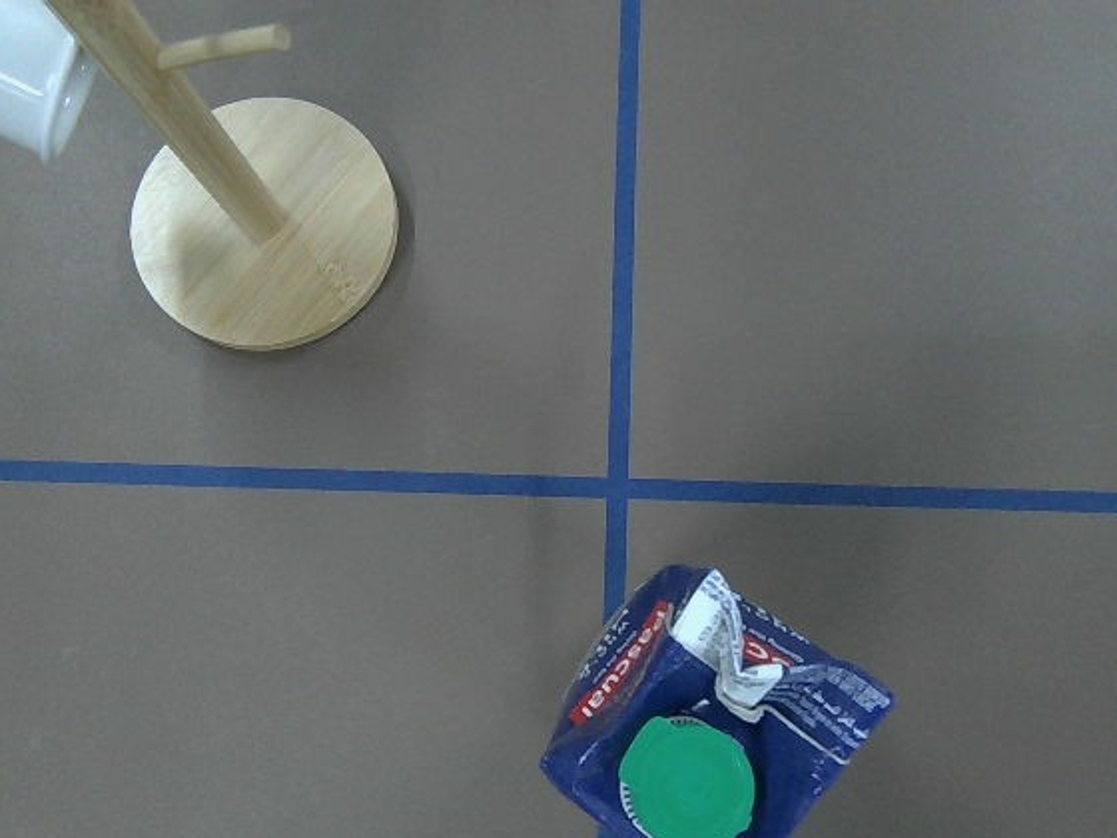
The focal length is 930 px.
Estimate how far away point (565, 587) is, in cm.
42.7
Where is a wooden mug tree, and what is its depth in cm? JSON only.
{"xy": [264, 230], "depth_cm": 42.9}
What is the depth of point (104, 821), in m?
0.41
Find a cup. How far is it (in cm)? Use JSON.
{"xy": [28, 70], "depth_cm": 30.7}
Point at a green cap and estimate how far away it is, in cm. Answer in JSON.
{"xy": [685, 769], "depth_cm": 22.7}
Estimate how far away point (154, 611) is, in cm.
42.5
